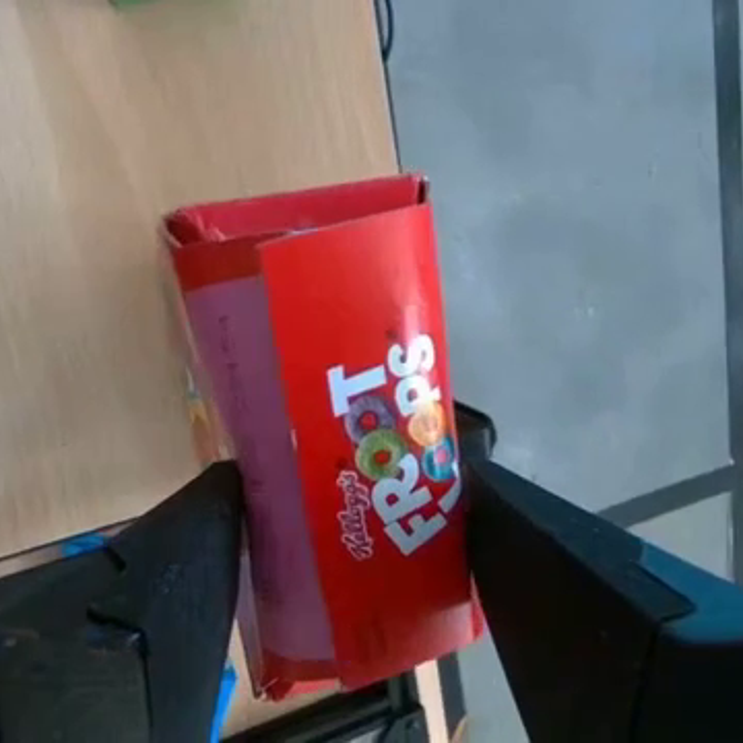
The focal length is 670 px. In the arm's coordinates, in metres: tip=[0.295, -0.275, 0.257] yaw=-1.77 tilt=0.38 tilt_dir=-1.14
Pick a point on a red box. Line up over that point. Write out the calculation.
Red box: at (347, 455)
Spot straight below the gripper: (362, 485)
Offset right in the image ≈ -0.009 m
Offset up in the image ≈ 0.009 m
Image right, in the arm's axes = (cos(yaw), sin(yaw)) = (cos(-1.77), sin(-1.77)) = (-0.198, -0.980)
Image up, in the arm's axes = (-sin(yaw), cos(yaw)) = (0.980, -0.198)
Move = offset right × image right + offset up × image up = -0.009 × (-0.198, -0.980) + 0.009 × (0.980, -0.198) = (0.011, 0.007) m
Goal = tip + move = (0.295, -0.275) + (0.011, 0.007) = (0.306, -0.268) m
Distance to move = √(0.011² + 0.007²) = 0.013 m
Lined up before moving (within 0.02 m)? 0.013 < 0.02, so yes
